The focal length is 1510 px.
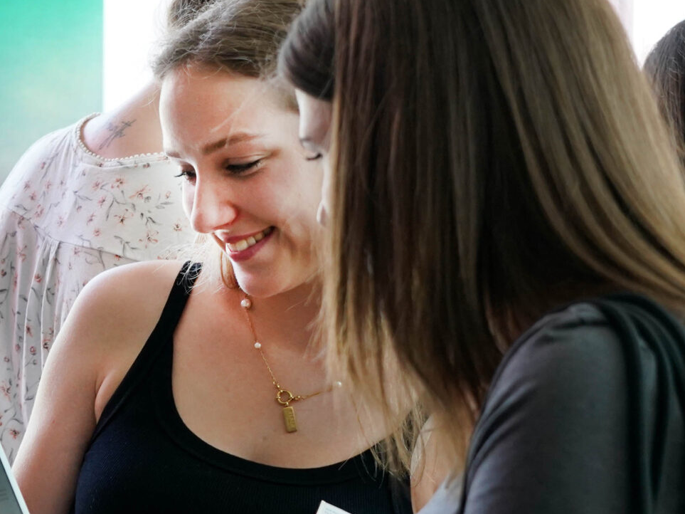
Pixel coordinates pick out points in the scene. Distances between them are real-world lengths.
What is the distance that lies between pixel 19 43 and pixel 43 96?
13cm

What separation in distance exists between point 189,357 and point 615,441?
38.9 inches

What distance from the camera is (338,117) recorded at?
1.13 meters

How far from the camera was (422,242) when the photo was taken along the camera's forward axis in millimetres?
1077

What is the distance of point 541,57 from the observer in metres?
1.10

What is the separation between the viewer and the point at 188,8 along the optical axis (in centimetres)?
219

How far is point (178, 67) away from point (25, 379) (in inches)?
29.8

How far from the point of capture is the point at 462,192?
3.51 ft

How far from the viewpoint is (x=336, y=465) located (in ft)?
5.81

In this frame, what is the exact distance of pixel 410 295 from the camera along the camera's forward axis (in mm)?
1091

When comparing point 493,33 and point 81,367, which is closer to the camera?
point 493,33

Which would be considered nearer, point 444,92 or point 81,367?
point 444,92

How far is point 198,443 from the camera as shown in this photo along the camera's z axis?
1775 millimetres

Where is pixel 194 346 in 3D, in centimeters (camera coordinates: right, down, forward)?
(-18, 11, 188)

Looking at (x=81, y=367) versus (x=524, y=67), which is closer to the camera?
(x=524, y=67)

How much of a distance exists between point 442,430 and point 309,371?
726 mm

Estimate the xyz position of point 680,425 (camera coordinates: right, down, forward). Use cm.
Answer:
(21, 11, 96)

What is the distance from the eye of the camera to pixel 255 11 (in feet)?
6.13

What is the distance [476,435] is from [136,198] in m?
1.45

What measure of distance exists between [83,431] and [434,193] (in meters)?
0.93

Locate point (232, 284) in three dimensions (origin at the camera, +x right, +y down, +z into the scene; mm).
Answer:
(-141, 35, 1940)
